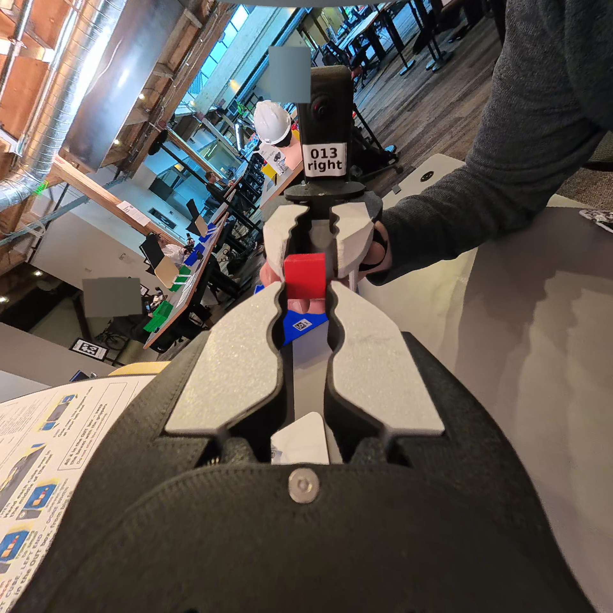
Query: How far into the scene is the spot at (x=250, y=242), counting from the camera?
A) 9167mm B) 6361mm C) 4414mm
Result: C
Query: How much farther from the viewer is the spot at (x=329, y=267) than the spot at (x=367, y=364)?
A) 124mm B) 232mm C) 434mm D) 814mm
Result: A
Query: What's the depth to the spot at (x=478, y=6)?
A) 5050mm B) 2834mm C) 9001mm
Result: B
Query: Of the spot at (x=433, y=23) and the spot at (x=423, y=282), which is a longer way from the camera?
A) the spot at (x=433, y=23) B) the spot at (x=423, y=282)
Result: A
